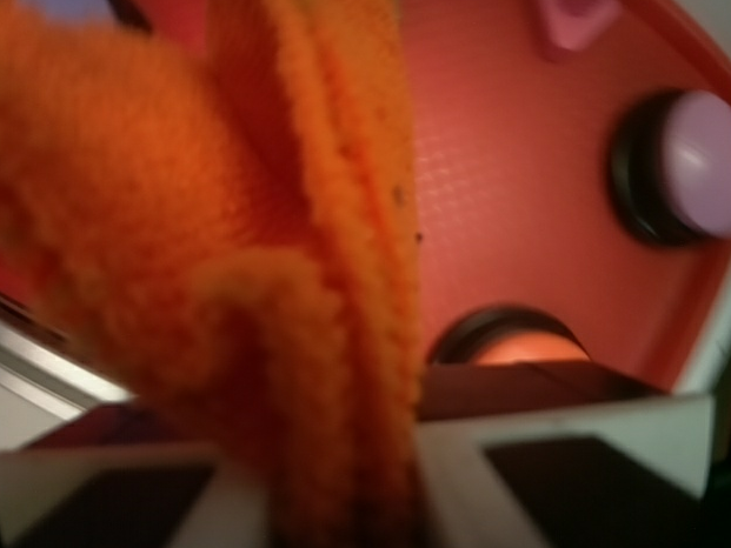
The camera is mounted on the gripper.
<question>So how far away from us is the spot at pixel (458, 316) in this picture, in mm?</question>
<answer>189 millimeters</answer>
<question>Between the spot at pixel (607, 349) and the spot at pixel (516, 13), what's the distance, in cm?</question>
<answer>17.6 centimeters</answer>
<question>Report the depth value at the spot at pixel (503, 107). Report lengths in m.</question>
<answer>0.186 meters</answer>
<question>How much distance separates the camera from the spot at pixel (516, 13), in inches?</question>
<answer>7.2 inches</answer>
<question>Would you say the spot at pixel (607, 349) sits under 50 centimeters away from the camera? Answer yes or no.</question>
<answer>yes</answer>
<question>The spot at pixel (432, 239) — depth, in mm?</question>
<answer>186 millimeters</answer>
